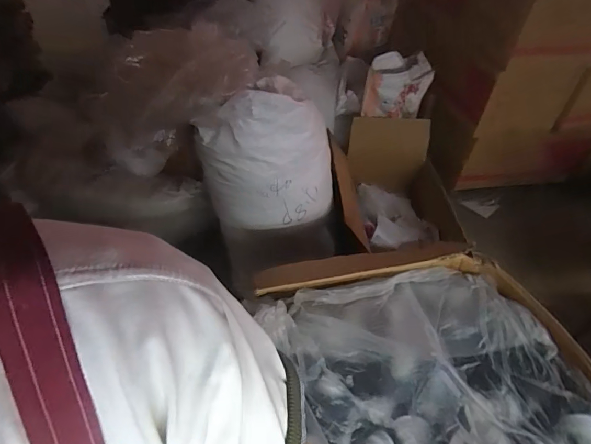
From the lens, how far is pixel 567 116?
66.55 inches

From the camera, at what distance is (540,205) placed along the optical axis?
1952 millimetres

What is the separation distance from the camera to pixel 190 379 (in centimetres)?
19.7

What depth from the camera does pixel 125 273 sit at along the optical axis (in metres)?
0.18

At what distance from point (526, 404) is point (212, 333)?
31.56 inches

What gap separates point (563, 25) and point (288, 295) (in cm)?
135.9

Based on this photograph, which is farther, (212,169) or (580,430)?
(212,169)

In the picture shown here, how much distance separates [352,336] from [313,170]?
585 mm

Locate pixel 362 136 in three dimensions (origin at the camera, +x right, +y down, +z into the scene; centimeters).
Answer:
(30.9, -40.5, 183.0)

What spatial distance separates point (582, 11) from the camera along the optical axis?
1375mm

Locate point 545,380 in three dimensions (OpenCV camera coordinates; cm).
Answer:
(47.1, 29.6, 79.9)

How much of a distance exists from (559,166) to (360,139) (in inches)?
36.67

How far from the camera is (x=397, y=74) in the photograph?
62.76 inches

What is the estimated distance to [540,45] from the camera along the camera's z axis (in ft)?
4.69

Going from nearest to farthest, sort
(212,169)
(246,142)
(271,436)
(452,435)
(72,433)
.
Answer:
(72,433) → (271,436) → (452,435) → (246,142) → (212,169)

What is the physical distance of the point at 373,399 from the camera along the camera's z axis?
80.0 cm

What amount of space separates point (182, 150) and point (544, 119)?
1.51 metres

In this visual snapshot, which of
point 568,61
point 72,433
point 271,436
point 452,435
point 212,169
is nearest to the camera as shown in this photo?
point 72,433

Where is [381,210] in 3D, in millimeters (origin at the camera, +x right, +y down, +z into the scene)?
(394, -61, 1843)

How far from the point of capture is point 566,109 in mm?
1673

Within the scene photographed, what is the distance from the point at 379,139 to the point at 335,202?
0.55m

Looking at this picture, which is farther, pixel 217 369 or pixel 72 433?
pixel 217 369
